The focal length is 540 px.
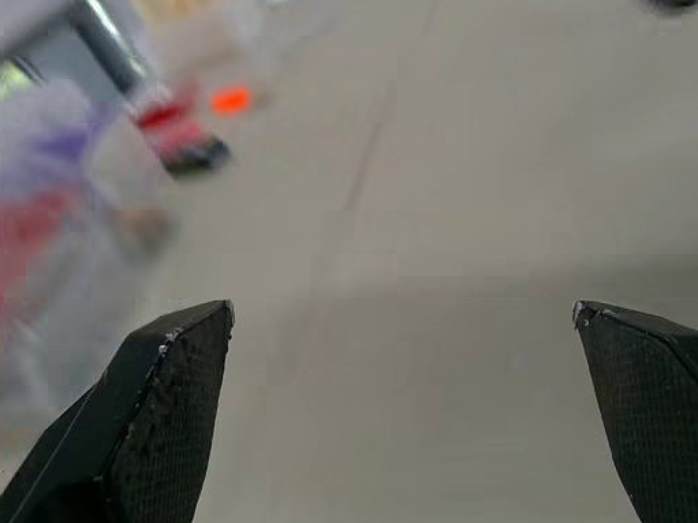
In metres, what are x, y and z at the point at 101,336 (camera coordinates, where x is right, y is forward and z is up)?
(-0.129, 0.280, -0.039)

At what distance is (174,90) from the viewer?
1.969 ft

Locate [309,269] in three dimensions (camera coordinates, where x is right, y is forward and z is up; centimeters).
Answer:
(-2.0, 26.7, -0.4)

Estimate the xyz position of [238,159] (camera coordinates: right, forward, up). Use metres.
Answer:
(-0.080, 0.395, 0.074)

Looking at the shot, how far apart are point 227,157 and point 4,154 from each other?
14.3 cm

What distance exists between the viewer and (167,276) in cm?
30.8

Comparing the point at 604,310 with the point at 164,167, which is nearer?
the point at 604,310

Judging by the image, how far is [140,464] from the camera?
6.3 centimetres

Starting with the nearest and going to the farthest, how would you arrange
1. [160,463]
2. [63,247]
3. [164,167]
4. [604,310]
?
[160,463] → [604,310] → [63,247] → [164,167]

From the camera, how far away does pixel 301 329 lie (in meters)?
0.237

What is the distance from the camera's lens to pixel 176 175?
41.3cm

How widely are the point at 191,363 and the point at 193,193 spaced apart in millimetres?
319

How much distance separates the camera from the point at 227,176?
14.94 inches

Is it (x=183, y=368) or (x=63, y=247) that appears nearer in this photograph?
(x=183, y=368)

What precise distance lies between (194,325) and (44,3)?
1037 millimetres

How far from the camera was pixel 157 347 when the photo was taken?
0.071 metres

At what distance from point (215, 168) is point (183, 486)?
34.8 cm

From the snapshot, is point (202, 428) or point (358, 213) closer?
point (202, 428)

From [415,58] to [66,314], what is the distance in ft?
0.989

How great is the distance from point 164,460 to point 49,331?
0.738ft

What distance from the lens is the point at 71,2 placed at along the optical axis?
0.928 meters

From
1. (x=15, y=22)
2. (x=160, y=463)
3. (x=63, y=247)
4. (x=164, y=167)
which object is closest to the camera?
(x=160, y=463)

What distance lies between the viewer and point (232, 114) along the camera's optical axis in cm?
47.2
